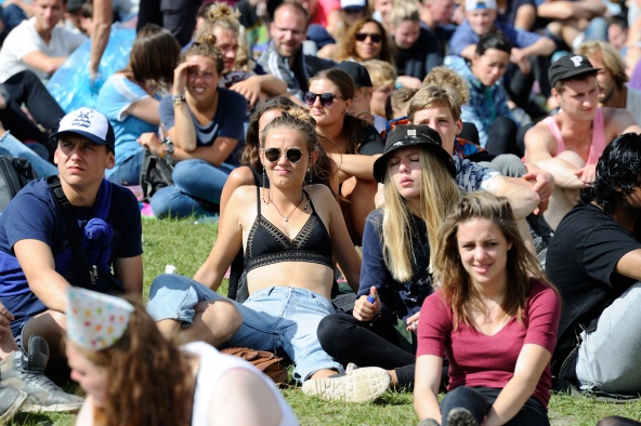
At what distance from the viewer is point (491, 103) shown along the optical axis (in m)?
18.7

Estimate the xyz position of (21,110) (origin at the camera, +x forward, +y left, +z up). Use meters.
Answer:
(18.31, 2.54, 0.87)

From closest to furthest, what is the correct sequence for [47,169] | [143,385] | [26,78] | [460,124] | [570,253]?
[143,385]
[570,253]
[460,124]
[47,169]
[26,78]

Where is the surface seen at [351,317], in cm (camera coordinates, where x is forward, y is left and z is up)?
(1031, -15, -50)

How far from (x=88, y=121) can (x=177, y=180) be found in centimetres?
581

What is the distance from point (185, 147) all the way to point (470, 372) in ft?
26.2

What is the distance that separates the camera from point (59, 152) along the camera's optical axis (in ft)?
33.2

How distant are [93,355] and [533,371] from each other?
309 centimetres

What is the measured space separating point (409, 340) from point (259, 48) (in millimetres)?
13063

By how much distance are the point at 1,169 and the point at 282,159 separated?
8.64 ft

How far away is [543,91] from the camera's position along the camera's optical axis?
22.9m

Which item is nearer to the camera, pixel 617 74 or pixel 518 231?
pixel 518 231

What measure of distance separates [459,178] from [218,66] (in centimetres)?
468

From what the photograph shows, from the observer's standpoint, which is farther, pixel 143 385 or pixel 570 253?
pixel 570 253

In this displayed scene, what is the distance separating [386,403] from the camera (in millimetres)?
9674

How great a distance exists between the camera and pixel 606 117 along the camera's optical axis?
1512cm

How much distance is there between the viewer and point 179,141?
1623 cm

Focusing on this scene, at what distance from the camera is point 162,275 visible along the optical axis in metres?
10.1

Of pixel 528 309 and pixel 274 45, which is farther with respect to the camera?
pixel 274 45

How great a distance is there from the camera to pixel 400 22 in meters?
20.5

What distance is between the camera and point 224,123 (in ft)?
54.4

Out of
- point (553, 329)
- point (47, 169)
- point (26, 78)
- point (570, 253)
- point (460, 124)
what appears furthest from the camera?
point (26, 78)

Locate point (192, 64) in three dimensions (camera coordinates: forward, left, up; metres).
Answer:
(16.06, 0.95, 1.11)
